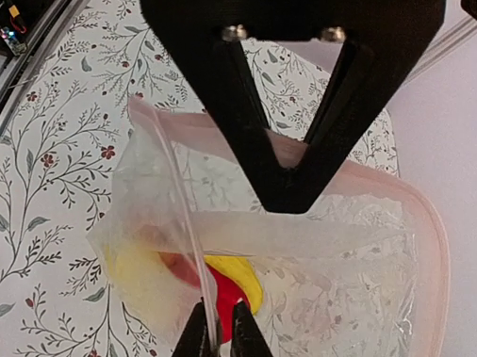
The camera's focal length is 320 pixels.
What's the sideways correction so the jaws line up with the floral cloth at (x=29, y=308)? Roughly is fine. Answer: left by 199 mm
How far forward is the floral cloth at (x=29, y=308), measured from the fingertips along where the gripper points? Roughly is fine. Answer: 113 mm
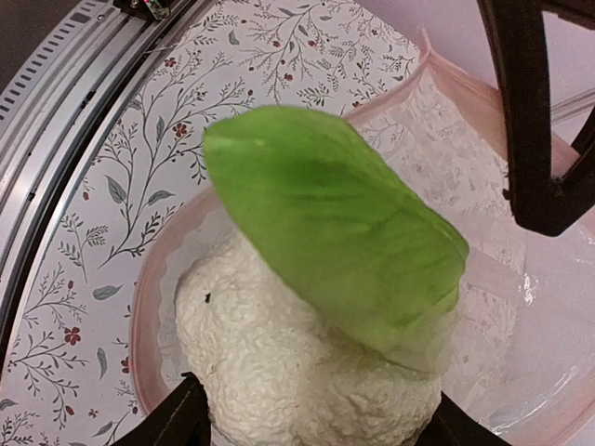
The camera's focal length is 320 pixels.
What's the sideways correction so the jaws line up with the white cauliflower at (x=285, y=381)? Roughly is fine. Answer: left by 5 mm
